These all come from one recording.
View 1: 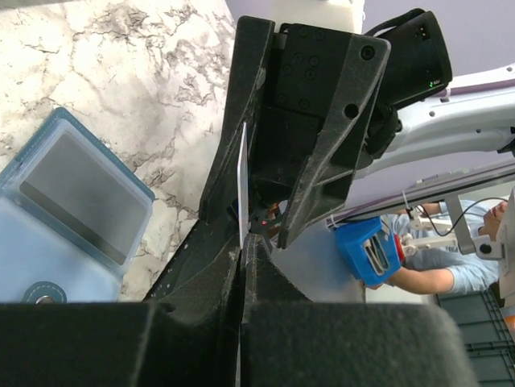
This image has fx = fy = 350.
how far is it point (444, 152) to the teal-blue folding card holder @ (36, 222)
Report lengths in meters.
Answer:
0.432 m
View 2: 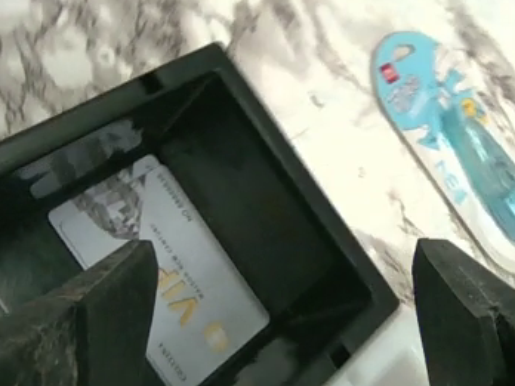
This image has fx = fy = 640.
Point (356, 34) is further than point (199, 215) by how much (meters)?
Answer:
0.087 m
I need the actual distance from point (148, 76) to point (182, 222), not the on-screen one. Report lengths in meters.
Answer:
0.087 m
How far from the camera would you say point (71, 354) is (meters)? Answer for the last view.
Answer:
0.098 m
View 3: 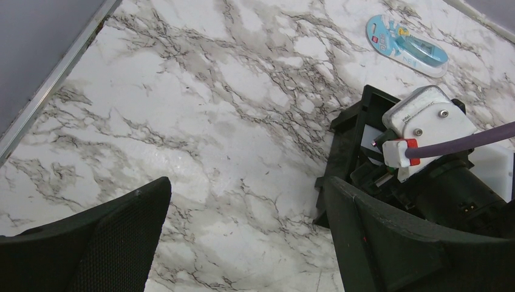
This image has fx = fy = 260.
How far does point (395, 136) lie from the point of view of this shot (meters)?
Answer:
0.198 m
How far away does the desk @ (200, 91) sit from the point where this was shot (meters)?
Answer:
0.353 m
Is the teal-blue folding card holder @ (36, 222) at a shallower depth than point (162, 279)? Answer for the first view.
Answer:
yes
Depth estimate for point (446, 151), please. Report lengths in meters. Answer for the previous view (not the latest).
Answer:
0.379 m
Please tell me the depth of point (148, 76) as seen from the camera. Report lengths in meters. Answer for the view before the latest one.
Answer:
0.217 m
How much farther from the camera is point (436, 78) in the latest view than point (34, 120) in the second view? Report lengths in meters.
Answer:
0.187 m
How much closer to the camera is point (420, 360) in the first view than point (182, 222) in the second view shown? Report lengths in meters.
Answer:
0.257 m
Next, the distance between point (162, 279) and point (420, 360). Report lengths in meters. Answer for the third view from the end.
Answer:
0.295 m
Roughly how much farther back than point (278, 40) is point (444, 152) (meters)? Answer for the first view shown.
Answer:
0.219 m
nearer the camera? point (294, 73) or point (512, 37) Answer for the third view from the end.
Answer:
point (294, 73)
